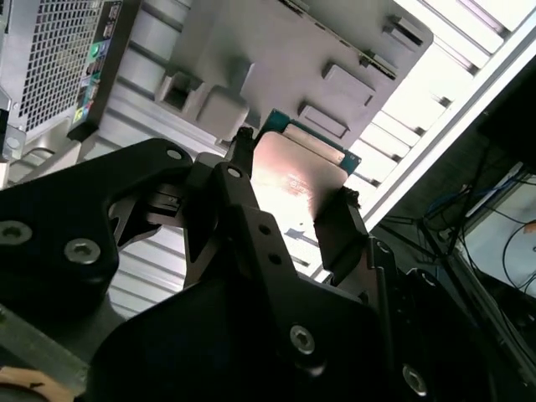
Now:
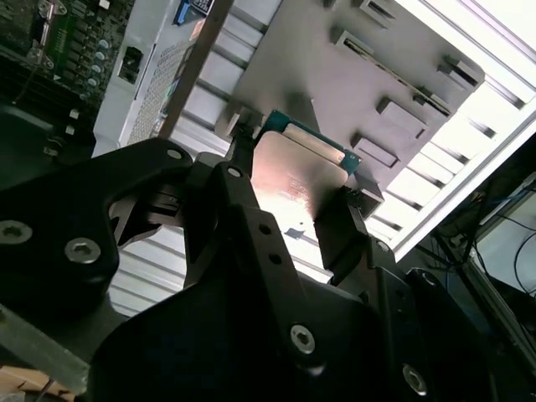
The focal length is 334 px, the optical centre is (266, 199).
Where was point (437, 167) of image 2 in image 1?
[392, 139]
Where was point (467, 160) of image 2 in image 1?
[424, 131]
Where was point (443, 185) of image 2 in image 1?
[400, 159]
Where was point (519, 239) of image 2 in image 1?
[507, 232]
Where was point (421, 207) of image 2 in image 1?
[379, 183]
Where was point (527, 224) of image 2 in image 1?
[515, 216]
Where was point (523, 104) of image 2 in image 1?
[477, 70]
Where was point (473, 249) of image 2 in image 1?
[461, 242]
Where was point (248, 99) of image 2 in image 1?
[187, 65]
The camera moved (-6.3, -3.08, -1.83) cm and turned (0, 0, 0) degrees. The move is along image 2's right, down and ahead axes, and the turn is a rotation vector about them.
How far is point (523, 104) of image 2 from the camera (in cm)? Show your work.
Match in image 1: (477, 70)
Lens distortion: small
Corrected for the turn = (477, 70) rotated by (0, 0, 0) degrees = (477, 70)
Shift in x = 477 − 523 = -46 px
Pixels from centre = 477 − 266 = 211 px
Depth = (focal length × move right − pixels from centre × move ahead) ÷ shift = (334 × (-6.3) − 211 × (-1.83)) ÷ (-46) = (-2104.2 − (-386.13)) ÷ (-46) = -1718.07 ÷ (-46) = 37.3 cm
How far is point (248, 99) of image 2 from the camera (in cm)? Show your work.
Match in image 1: (187, 65)
Lens distortion: small
Corrected for the turn = (187, 65) rotated by (0, 0, 0) degrees = (187, 65)
Shift in x = 187 − 248 = -61 px
Pixels from centre = 187 − 266 = -79 px
Depth = (focal length × move right − pixels from centre × move ahead) ÷ shift = (334 × (-6.3) − (-79) × (-1.83)) ÷ (-61) = (-2104.2 − 144.57) ÷ (-61) = -2248.77 ÷ (-61) = 36.9 cm
